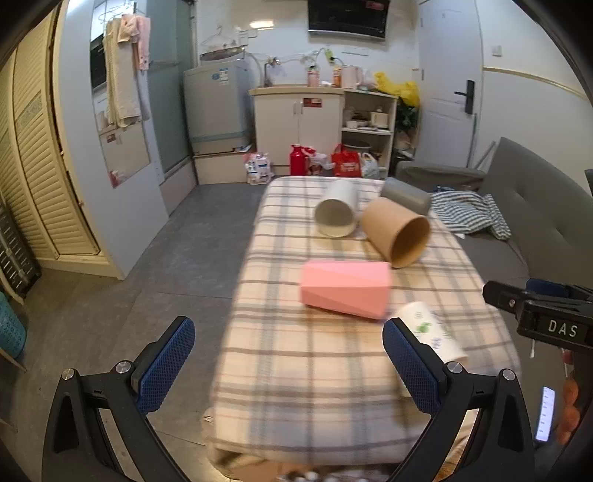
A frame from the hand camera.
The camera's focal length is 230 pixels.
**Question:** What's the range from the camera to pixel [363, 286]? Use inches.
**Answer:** 8.7

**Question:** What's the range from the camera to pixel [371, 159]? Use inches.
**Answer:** 68.1

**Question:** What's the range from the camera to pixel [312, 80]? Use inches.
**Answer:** 58.1

